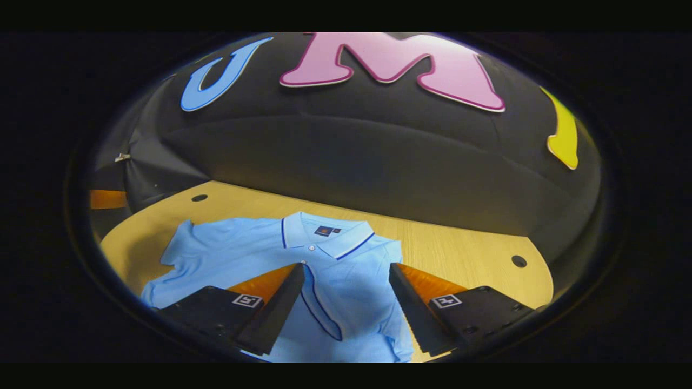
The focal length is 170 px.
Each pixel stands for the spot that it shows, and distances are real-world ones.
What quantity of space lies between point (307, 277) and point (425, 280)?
0.160 metres

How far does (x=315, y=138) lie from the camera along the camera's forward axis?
0.283 m

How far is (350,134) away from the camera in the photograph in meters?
0.263

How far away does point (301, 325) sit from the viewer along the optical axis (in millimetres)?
135

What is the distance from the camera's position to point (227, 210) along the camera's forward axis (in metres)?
0.323

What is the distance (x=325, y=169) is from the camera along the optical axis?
0.332 meters

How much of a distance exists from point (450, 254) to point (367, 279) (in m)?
0.196

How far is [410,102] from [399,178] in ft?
0.551

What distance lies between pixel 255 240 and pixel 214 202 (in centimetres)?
24.0

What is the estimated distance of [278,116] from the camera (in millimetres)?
260

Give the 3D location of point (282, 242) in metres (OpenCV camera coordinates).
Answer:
(-0.110, 0.069, 0.262)

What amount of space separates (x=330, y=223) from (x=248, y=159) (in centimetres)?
29.6

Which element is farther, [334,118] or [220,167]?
[220,167]

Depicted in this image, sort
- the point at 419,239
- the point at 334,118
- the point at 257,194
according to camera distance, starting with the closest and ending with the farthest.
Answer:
the point at 334,118 → the point at 419,239 → the point at 257,194

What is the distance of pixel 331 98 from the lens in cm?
21.7

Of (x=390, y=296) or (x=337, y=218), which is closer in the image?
(x=390, y=296)

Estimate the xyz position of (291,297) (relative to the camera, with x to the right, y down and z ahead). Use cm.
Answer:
(-4.2, 7.8, 10.1)

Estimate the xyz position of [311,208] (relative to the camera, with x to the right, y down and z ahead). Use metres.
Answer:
(-0.081, 0.003, 0.379)

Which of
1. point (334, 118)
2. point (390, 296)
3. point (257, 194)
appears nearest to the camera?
point (390, 296)

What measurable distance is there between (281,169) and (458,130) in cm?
39.0

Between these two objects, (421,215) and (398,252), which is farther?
(421,215)

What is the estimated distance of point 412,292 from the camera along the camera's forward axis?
0.293ft

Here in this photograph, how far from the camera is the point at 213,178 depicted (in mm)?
467
